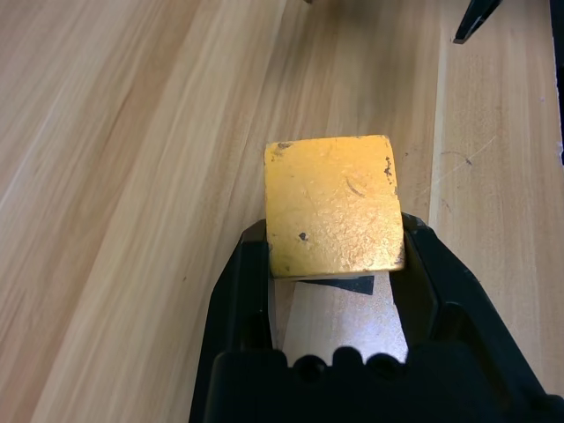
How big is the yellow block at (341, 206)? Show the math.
True size ~ 4.3 cm
Opposite edges: (266, 211), (398, 203)
Size in pixels = sqrt((398 - 266)**2 + (211 - 203)**2) = 132 px
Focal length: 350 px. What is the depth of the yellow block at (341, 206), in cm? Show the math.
Distance = focal length * true size / size in pixels = 350 * 4.3 / 132 = 11.4 cm
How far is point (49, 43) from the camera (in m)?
0.308
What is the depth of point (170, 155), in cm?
26.5
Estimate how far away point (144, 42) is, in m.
0.305
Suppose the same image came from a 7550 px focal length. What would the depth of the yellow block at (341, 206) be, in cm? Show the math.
Distance = focal length * true size / size in pixels = 7550 * 4.3 / 132 = 245.9 cm
